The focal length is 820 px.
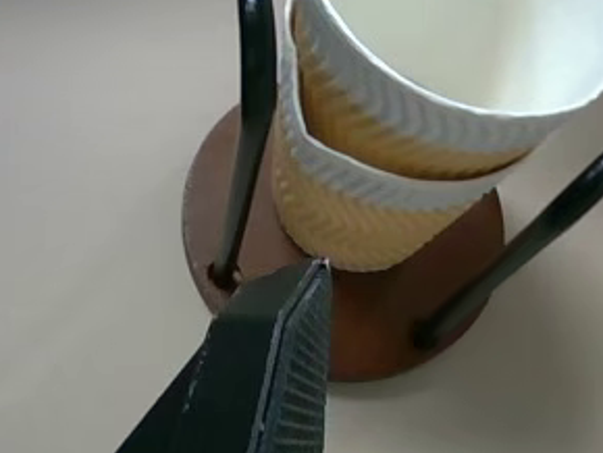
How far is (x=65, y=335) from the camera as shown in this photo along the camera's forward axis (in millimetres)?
253

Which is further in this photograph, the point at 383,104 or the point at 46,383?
the point at 46,383

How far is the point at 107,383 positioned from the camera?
25.1 cm

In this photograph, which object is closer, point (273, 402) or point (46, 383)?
point (273, 402)

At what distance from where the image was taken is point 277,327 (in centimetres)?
8.0

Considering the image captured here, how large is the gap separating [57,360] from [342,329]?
84 millimetres

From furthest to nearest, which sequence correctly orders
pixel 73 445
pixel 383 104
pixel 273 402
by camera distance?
1. pixel 73 445
2. pixel 383 104
3. pixel 273 402

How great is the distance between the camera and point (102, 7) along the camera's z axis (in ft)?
0.966

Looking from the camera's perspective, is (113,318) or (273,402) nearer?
(273,402)

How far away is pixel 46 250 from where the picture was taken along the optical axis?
0.261m

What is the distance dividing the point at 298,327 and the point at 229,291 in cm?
17.3

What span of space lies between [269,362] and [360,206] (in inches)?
5.12

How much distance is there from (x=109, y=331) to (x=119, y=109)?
7.5 cm

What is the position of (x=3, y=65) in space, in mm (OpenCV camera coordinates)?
(-97, -53, 280)

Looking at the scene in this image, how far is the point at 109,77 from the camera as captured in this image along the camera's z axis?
0.285m

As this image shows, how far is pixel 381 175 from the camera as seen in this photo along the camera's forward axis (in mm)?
184

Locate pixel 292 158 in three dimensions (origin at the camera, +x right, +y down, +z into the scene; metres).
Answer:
(-0.002, -0.017, 0.207)

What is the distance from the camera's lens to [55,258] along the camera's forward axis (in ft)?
0.855

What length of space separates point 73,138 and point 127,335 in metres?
0.068

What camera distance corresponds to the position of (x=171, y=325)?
25.9 cm

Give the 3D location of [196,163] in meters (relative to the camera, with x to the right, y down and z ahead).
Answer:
(-0.033, -0.020, 0.270)

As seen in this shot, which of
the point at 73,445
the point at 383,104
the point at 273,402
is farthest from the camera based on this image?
the point at 73,445
